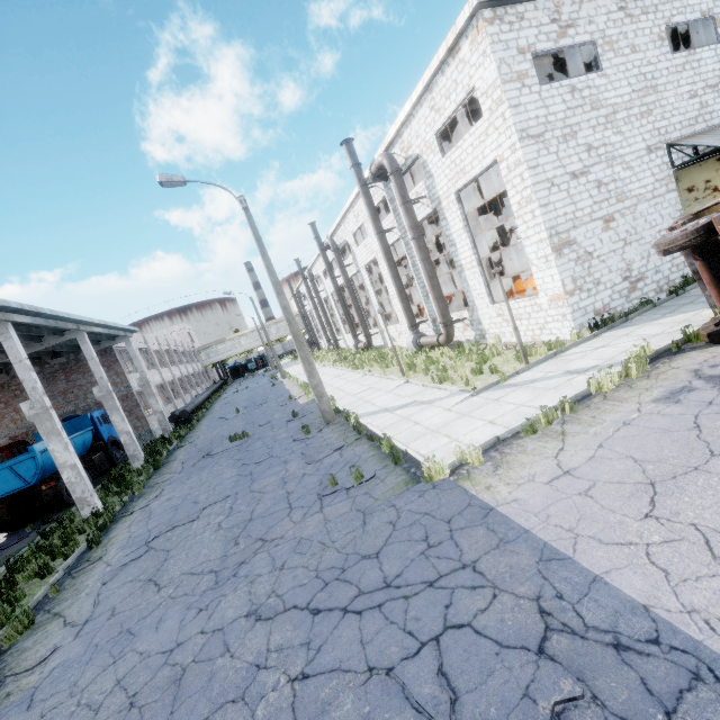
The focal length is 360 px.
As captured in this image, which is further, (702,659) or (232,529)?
(232,529)

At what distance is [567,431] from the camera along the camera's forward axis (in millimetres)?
6973

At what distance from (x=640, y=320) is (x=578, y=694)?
41.4ft

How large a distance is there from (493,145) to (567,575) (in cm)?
1345

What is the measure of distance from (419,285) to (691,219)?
13662 millimetres

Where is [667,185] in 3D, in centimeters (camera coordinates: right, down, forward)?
(1163, -661, 1361)

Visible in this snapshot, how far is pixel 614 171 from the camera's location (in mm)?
12883

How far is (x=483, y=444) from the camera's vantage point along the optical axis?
746cm

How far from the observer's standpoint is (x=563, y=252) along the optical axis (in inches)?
485

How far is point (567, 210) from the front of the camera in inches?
486

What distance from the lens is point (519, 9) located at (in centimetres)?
1165

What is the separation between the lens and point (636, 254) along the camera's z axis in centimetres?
1323

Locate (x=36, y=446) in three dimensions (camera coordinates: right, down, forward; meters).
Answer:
(-14.10, 3.75, 15.70)

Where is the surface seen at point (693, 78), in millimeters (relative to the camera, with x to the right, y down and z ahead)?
(12856, -10862, 13875)

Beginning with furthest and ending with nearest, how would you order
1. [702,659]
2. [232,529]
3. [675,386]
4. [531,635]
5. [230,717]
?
[232,529], [675,386], [230,717], [531,635], [702,659]

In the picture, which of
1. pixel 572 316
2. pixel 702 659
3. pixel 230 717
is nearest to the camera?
pixel 702 659

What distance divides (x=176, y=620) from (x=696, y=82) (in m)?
23.3

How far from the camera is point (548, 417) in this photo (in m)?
7.43

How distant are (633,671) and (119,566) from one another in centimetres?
986

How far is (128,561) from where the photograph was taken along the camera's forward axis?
852cm

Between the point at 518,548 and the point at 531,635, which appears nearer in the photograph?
the point at 531,635

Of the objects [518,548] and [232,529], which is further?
[232,529]

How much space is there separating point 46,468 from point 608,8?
2898 centimetres
